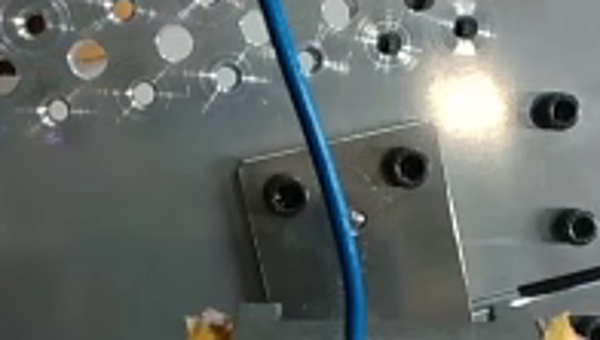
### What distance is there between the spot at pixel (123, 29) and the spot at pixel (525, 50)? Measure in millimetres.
Roughly 98 millimetres.

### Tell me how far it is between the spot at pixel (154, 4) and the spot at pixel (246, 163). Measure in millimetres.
Approximately 42 millimetres.

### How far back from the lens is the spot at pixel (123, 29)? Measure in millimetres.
Close to 218 millimetres.

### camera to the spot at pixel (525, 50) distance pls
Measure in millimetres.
I'd say 230 millimetres.

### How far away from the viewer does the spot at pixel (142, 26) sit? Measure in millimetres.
About 218 millimetres from the camera.

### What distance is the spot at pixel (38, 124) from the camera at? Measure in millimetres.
Roughly 217 millimetres.

